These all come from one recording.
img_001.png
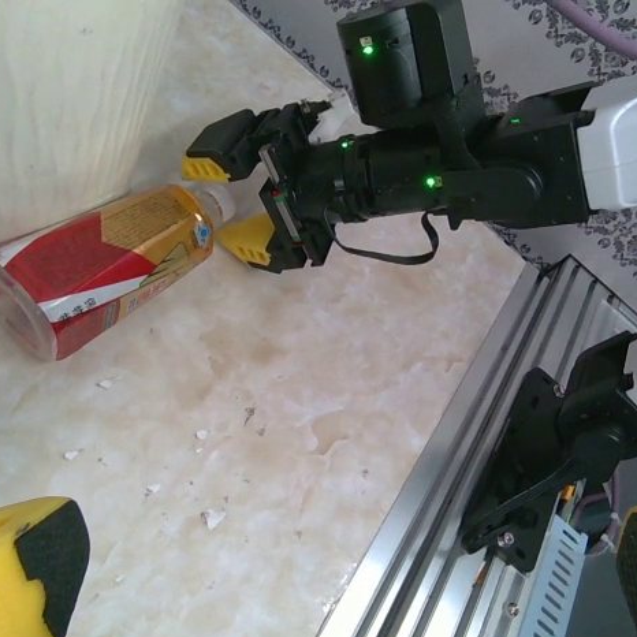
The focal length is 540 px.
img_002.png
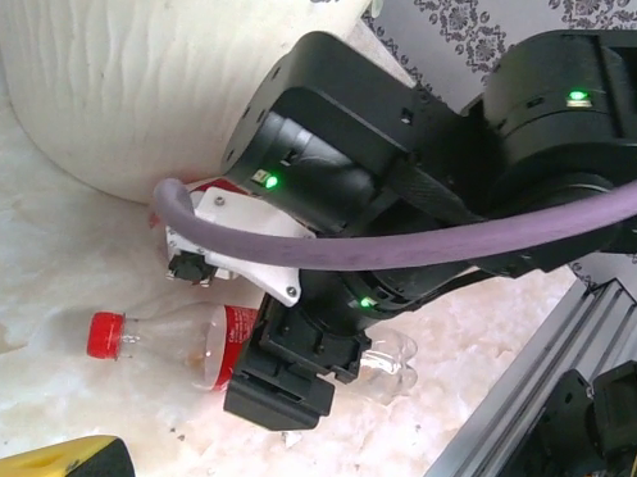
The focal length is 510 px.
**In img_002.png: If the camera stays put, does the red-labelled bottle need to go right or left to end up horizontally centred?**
right

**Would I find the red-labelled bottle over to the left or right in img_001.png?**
left

